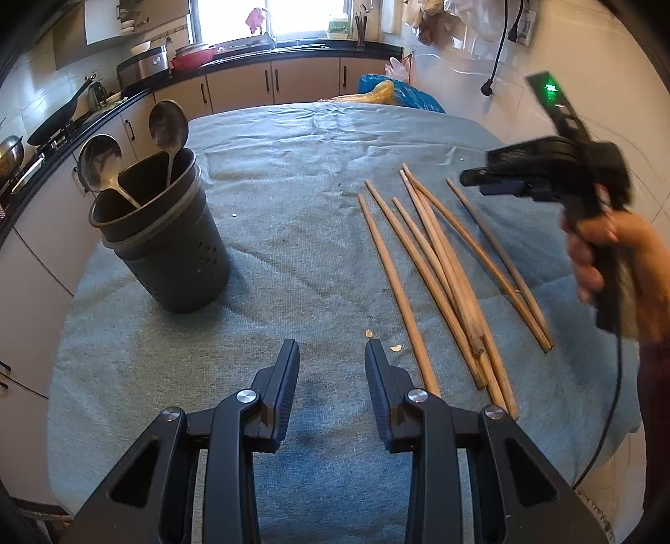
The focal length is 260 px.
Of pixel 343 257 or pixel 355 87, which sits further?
pixel 355 87

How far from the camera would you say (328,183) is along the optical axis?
10.82 inches

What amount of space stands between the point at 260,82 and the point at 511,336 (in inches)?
59.90

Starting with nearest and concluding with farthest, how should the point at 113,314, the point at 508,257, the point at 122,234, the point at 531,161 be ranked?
the point at 122,234
the point at 531,161
the point at 113,314
the point at 508,257

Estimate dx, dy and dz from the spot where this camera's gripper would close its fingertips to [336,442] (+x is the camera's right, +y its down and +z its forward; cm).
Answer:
(0.2, 6.2, 0.0)

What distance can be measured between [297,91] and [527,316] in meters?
1.479

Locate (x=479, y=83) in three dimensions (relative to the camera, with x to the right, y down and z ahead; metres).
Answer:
(0.456, -0.613, 0.524)

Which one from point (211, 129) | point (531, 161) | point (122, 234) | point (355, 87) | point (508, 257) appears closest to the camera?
point (122, 234)

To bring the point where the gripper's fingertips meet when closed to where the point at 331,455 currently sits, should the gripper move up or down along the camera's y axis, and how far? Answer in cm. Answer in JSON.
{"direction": "down", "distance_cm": 6.8}

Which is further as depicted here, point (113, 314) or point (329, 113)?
point (329, 113)

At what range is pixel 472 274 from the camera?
0.208 meters

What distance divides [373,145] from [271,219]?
0.212m

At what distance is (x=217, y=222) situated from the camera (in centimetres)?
23.6

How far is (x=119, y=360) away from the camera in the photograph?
5.78 inches

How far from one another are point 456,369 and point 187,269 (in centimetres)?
19.5

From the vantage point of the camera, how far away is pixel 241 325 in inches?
6.90

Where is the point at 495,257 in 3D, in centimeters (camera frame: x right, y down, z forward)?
(16.5, -2.3, 22.3)

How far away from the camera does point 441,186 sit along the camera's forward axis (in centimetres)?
28.7

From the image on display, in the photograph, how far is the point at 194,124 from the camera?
414mm

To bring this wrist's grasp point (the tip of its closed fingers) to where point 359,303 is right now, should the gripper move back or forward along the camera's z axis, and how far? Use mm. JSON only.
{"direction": "forward", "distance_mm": 58}

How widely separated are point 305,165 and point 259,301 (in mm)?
194

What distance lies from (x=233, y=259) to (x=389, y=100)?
0.849 metres

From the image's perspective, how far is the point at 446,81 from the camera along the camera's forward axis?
0.689 meters

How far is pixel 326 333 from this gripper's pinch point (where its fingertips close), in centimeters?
4.4

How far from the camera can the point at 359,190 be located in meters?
0.270

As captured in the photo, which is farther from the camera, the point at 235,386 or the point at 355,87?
the point at 355,87

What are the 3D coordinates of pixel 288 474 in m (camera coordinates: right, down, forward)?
(-0.026, 0.114, 0.117)
